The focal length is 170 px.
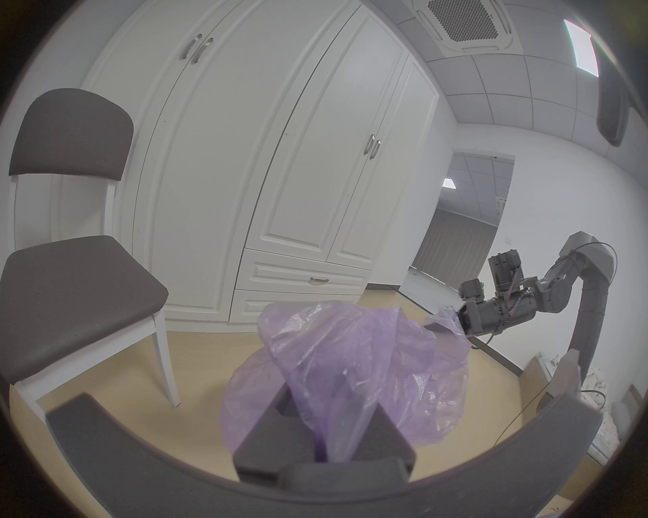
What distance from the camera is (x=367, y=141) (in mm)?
694

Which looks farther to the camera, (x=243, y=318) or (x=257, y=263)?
(x=243, y=318)

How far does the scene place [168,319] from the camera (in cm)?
55.7

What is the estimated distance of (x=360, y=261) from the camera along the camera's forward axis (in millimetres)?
1004

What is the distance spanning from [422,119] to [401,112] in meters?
0.214

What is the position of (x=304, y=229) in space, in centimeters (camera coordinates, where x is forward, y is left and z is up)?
(72.9, 7.8, 12.9)

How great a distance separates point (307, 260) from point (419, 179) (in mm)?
1922

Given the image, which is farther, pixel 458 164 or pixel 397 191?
pixel 458 164

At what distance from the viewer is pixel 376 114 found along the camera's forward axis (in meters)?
0.650

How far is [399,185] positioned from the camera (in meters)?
0.921

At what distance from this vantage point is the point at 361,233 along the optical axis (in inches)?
36.06

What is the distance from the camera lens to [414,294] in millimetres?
2823

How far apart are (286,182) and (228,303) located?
544mm

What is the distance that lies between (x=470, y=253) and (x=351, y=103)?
6.315 metres

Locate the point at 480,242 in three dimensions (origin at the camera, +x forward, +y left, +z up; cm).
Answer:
(441.4, -504.2, 56.9)

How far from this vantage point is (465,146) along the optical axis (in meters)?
1.829

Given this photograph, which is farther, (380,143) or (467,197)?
(467,197)

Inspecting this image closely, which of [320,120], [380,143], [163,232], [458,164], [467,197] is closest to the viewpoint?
[163,232]

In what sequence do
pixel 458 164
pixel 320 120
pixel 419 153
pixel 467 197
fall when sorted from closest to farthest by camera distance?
pixel 320 120, pixel 419 153, pixel 458 164, pixel 467 197

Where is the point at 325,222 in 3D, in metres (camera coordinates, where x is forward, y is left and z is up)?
(0.771, -0.011, 0.166)

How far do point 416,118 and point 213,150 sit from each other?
1069 millimetres

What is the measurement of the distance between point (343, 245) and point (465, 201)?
5649 millimetres

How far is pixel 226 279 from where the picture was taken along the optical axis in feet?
2.072
